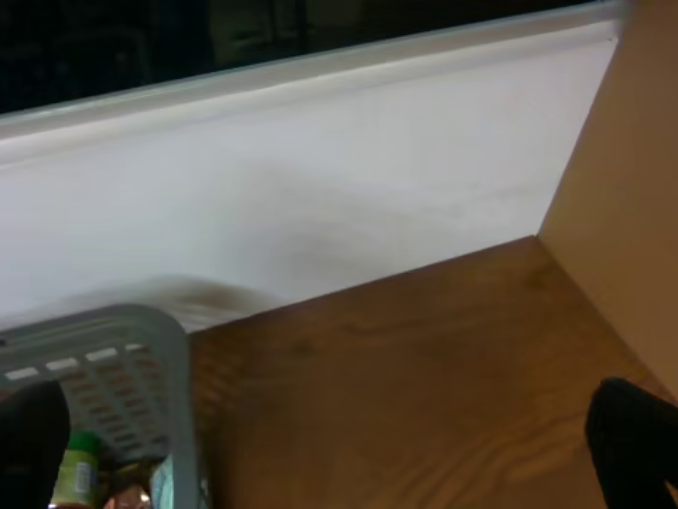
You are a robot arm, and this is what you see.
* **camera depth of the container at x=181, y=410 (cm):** 36
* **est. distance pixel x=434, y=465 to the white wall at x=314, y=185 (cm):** 39
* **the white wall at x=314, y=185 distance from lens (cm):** 59
